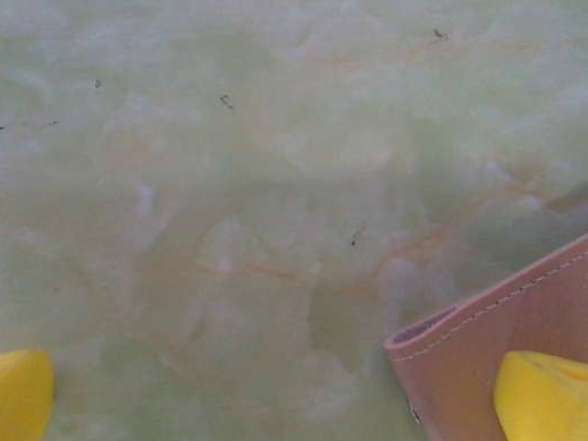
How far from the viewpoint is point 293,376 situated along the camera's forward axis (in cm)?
10.0

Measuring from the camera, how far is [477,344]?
0.312 feet

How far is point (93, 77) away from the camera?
97mm

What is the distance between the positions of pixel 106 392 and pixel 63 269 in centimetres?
2.8

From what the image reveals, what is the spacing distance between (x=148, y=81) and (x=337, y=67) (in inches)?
1.72

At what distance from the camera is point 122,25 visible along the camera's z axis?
0.320 ft

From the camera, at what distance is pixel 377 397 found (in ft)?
0.336

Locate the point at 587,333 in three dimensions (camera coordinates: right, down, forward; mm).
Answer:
(62, 24, 97)

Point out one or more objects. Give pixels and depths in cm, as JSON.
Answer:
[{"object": "card holder", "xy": [519, 321], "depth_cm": 9.6}]

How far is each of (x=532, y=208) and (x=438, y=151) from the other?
0.026 metres

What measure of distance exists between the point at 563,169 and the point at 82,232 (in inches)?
4.45

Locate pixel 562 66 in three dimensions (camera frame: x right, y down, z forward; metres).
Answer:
(0.065, -0.038, 0.110)

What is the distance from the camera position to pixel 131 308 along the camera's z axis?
0.316 ft

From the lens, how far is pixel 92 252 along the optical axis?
0.096m

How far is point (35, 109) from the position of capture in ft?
0.312
